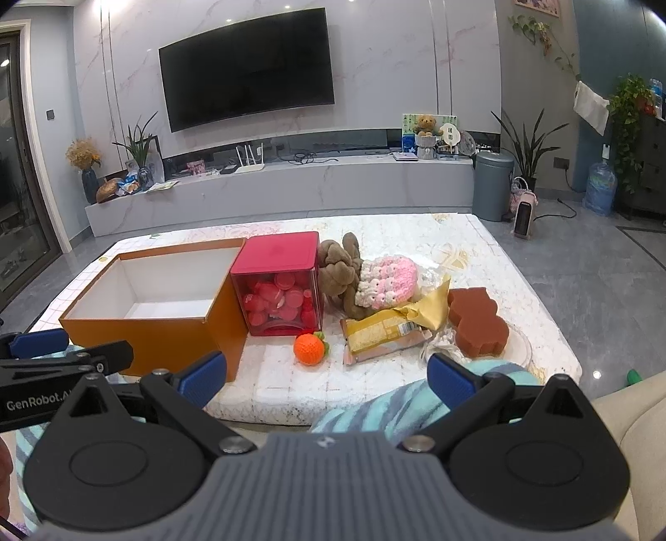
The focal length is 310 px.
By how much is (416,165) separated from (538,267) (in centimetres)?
94.2

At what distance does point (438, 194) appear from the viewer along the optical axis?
184.0 centimetres

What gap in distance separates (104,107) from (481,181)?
288.4 cm

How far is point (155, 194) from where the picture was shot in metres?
1.973

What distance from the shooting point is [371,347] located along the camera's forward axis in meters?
0.396

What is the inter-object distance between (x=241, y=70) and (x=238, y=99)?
209 mm

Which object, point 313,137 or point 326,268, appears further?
point 313,137

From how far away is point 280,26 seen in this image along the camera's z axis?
1438 millimetres

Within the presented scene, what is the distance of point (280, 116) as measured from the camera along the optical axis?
187.2 cm

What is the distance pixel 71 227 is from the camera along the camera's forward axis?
2076 millimetres

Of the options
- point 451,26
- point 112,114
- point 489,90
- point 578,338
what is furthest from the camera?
point 112,114

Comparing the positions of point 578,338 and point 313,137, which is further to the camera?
point 313,137

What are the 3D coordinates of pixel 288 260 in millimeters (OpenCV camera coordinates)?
(-55, -29, 419)

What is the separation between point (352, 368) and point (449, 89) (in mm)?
2020

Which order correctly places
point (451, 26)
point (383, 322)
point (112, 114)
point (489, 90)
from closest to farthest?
1. point (383, 322)
2. point (451, 26)
3. point (489, 90)
4. point (112, 114)

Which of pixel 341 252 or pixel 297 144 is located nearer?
pixel 341 252

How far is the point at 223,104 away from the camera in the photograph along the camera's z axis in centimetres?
175.4

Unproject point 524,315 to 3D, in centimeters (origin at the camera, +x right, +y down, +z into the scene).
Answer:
(32.0, 5.6, 43.9)

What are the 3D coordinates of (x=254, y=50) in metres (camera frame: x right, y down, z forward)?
(-0.468, -1.457, 1.536)

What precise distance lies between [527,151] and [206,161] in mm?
2289

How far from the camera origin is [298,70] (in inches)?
63.48

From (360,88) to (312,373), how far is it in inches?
75.38

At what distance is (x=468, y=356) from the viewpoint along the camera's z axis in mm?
369
